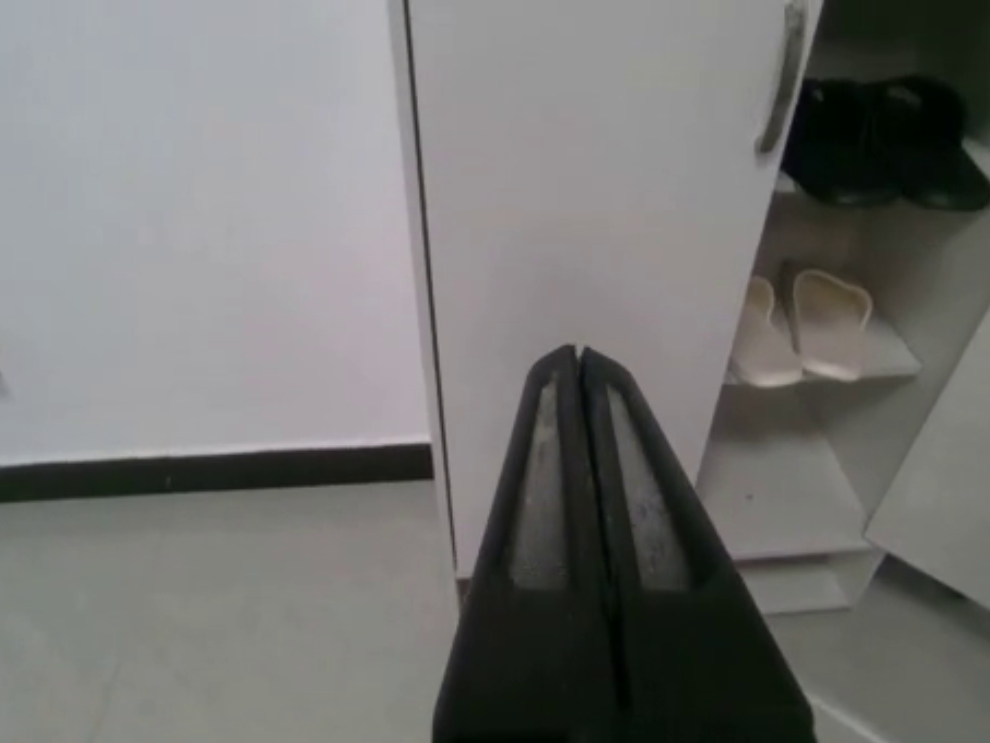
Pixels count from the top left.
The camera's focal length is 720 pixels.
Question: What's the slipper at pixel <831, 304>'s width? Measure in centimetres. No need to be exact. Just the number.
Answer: 7

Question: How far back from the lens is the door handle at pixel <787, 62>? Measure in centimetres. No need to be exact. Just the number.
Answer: 39

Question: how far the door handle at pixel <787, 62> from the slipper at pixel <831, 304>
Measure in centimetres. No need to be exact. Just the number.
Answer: 35

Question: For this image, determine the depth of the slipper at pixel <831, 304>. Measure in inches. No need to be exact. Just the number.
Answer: 27

